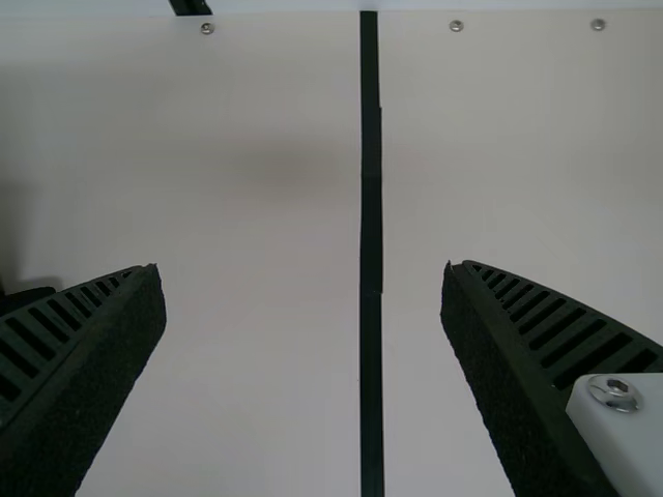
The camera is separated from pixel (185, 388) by 33 centimeters.
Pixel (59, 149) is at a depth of 39 centimeters.
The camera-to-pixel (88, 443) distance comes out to 8 centimeters.
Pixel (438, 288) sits 34 centimeters from the camera.
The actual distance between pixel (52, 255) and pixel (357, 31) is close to 36 centimeters.
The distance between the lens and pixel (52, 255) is 37 centimeters.
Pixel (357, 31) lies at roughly 41 centimeters from the camera.
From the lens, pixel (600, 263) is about 34 centimeters away.
